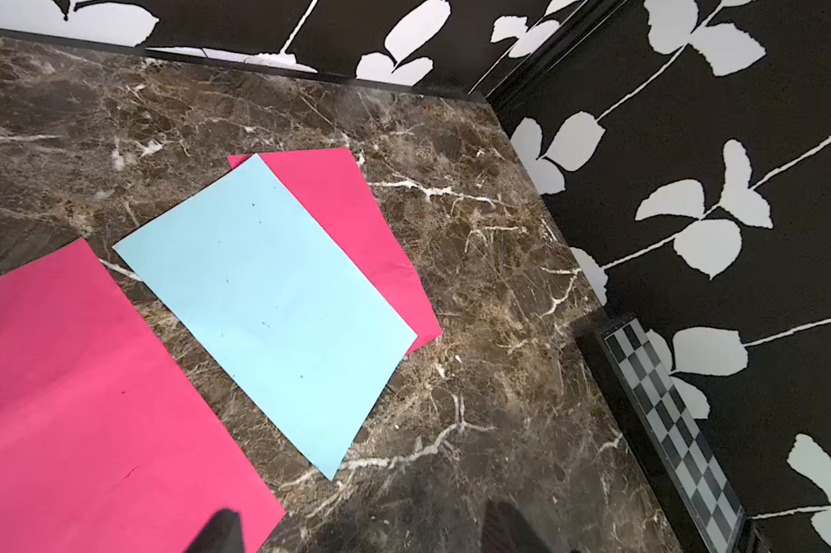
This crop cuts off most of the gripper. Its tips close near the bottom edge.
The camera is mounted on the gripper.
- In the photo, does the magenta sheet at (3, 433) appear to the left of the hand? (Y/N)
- Y
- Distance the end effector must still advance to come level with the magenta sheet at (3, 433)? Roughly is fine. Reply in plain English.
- Moving straight along its axis, the tool tip reaches the level of the magenta sheet at (3, 433) after 11 cm.
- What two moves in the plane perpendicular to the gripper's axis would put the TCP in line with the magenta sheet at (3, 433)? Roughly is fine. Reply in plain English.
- The alignment correction needed for the magenta sheet at (3, 433) in the end effector's frame is 18 cm left and 8 cm down.
